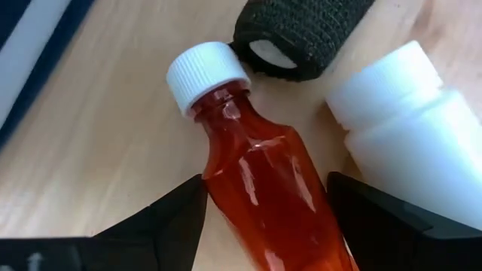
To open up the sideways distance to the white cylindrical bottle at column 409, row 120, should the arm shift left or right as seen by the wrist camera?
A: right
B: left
B
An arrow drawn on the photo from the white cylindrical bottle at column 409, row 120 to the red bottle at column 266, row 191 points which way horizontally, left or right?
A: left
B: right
A
